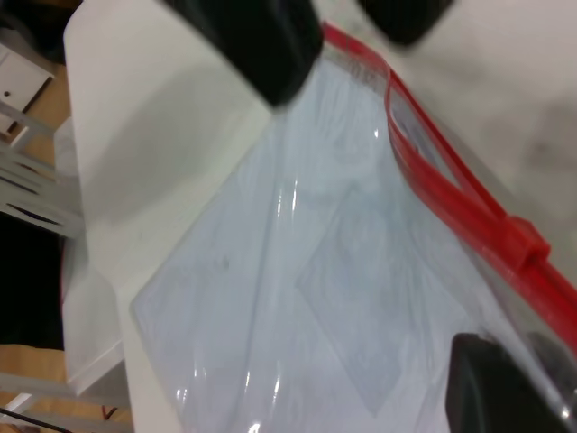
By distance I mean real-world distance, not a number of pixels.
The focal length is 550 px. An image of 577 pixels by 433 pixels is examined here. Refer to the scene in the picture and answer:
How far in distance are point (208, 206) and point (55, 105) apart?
262.3 centimetres

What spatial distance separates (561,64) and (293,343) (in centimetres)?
18.3

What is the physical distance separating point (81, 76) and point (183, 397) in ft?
1.353

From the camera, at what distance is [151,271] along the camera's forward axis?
39.7 cm

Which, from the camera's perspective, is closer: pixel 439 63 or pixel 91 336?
pixel 439 63

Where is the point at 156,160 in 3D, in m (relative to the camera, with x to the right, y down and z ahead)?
(-0.103, -0.050, 0.446)

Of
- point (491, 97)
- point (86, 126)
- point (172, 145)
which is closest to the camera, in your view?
point (491, 97)

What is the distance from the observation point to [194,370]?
12.93 inches

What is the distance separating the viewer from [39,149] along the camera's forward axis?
144.5cm

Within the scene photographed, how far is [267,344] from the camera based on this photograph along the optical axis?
295 millimetres

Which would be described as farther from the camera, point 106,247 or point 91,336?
point 91,336

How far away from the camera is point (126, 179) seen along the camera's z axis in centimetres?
46.3

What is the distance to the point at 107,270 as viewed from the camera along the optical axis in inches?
17.05

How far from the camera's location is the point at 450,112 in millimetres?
282

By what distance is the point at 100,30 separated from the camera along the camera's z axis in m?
0.614

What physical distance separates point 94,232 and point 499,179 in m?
0.338

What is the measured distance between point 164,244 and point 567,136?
26.8 cm

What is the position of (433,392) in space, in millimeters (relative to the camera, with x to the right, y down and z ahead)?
(58, 66, 213)

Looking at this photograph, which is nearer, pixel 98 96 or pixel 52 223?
pixel 98 96

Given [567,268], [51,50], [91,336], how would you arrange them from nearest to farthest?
[567,268] < [91,336] < [51,50]

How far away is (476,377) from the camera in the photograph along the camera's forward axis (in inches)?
4.01

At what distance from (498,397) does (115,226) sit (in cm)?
39.4

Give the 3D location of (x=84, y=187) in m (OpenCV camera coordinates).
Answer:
(-0.183, -0.031, 0.508)
